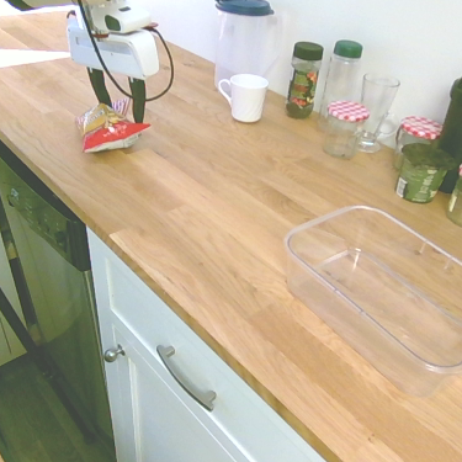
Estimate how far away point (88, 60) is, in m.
0.883
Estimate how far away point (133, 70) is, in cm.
82.7
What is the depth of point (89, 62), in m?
0.883
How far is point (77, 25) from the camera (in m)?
0.850
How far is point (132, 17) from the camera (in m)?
0.776
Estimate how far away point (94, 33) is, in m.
0.819
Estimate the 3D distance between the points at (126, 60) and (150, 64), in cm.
4.6
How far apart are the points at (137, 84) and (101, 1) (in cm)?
16.8
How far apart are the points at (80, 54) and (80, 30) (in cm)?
4.9
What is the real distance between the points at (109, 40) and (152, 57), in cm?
8.3
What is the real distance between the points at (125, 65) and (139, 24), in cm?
8.0
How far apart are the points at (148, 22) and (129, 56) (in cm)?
6.3
